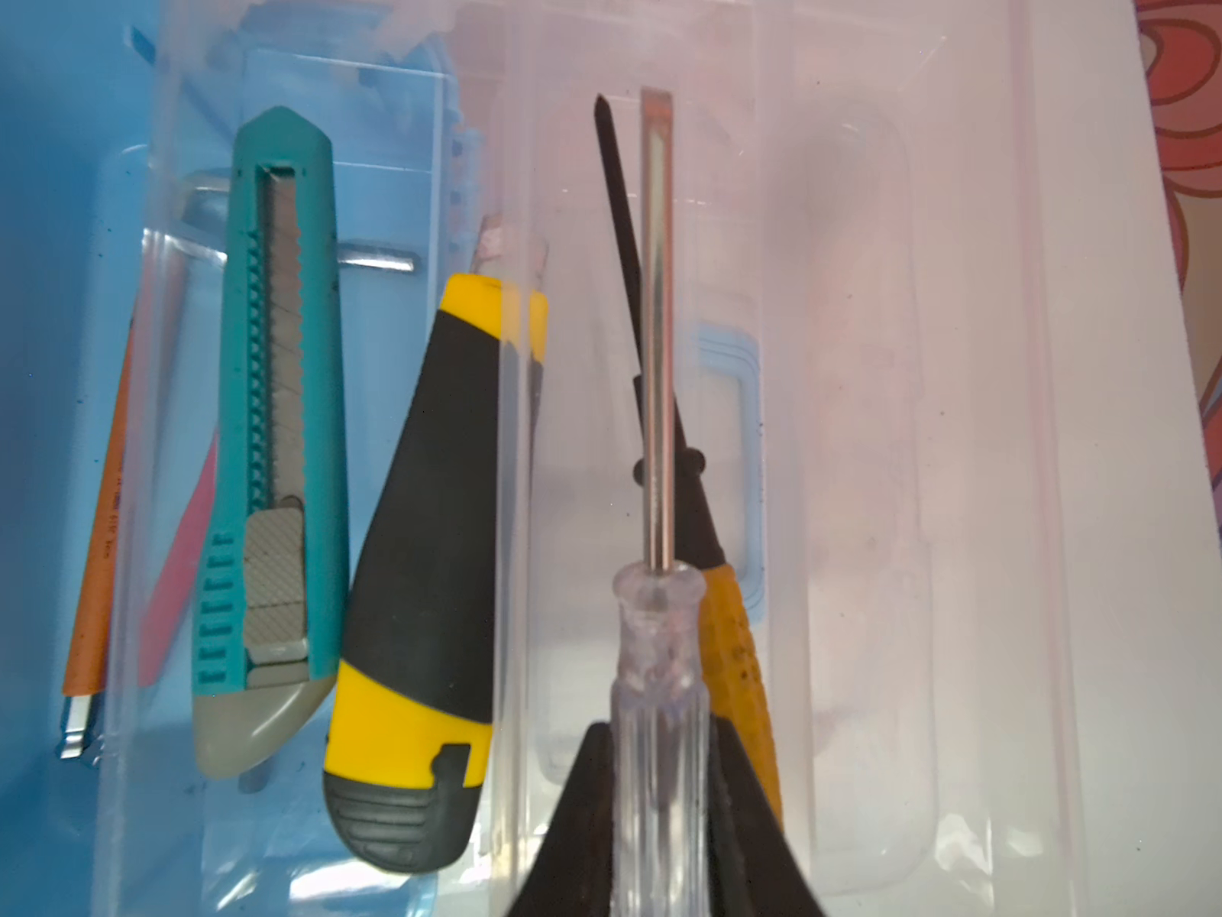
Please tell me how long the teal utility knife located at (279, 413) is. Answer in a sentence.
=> It's about 6.2 inches long.
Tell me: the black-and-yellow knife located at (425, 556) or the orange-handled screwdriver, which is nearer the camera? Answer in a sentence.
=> I'd say the orange-handled screwdriver.
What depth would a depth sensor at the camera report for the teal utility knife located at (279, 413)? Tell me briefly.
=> Somewhere near 5.2 inches.
